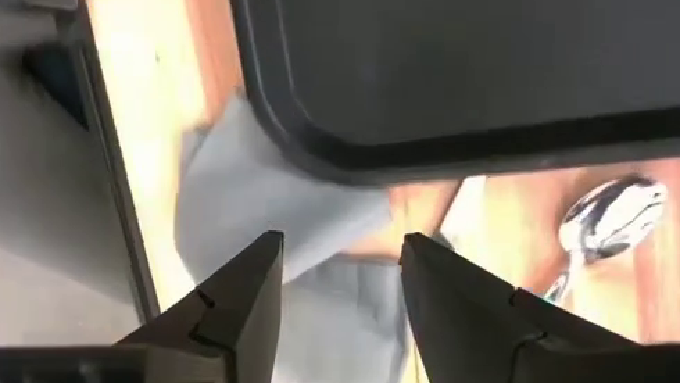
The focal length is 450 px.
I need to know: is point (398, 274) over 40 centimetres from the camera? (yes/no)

no

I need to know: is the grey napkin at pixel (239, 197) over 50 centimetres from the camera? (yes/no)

no

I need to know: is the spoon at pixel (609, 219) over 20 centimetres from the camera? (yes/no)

yes

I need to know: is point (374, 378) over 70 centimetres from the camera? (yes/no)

no

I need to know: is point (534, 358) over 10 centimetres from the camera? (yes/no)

no

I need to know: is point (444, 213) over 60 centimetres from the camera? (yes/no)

no

